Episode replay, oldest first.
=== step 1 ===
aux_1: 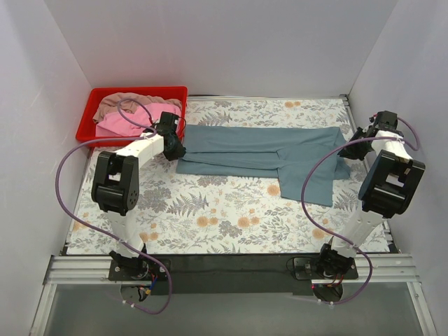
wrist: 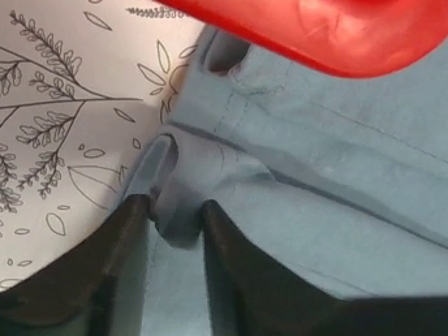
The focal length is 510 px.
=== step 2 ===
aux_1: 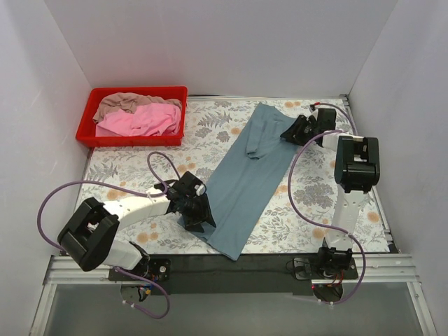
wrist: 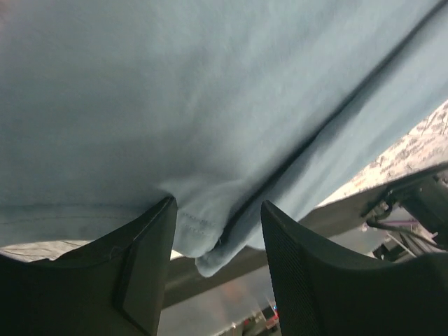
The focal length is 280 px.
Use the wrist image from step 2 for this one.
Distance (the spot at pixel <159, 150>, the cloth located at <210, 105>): 3 centimetres
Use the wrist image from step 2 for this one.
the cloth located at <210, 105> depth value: 12 centimetres
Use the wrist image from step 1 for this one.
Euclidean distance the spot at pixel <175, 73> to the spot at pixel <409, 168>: 10 centimetres
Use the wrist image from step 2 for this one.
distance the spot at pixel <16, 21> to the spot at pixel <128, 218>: 10 centimetres
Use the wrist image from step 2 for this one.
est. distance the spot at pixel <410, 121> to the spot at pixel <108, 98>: 22 centimetres
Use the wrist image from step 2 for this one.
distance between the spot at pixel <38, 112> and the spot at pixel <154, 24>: 5 centimetres
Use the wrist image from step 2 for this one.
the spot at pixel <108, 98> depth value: 9 centimetres
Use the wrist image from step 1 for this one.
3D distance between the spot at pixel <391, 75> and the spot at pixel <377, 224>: 6 centimetres
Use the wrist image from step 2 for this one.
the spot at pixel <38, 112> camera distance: 9 centimetres
